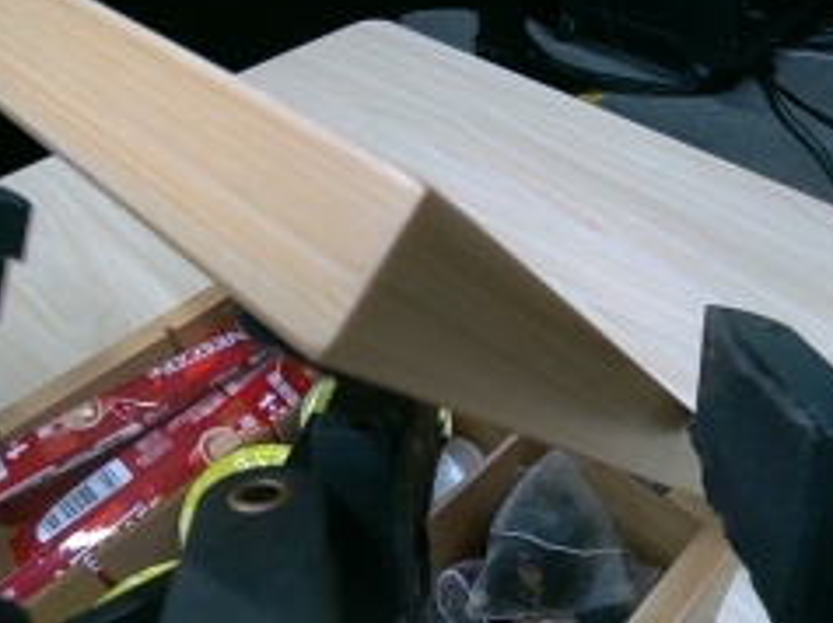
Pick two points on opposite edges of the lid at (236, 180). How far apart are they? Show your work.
Actual size: about 1.3 cm
Edge pixels: (188, 258), (283, 106)
Apparent size = sqrt((283 - 188)^2 + (258 - 106)^2) = 179 px
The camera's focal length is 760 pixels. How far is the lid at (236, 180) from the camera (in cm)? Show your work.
Depth = focal length * actual size / apparent size = 760 * 1.3 / 179 = 5.5 cm
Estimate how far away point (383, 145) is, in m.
0.53
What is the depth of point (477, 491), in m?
0.26
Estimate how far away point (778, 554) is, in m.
0.08
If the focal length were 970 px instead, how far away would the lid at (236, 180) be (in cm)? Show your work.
Depth = focal length * actual size / apparent size = 970 * 1.3 / 179 = 7.0 cm
